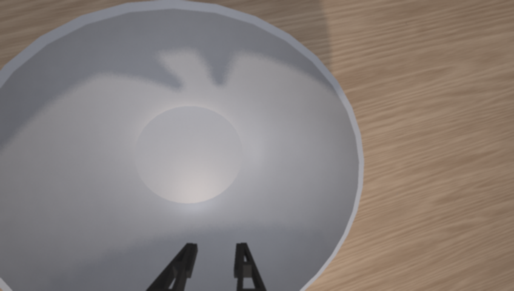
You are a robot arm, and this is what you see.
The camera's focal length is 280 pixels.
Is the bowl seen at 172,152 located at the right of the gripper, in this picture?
No
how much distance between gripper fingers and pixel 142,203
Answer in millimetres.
~95 mm
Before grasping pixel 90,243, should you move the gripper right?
No
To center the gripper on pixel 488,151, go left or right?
Right
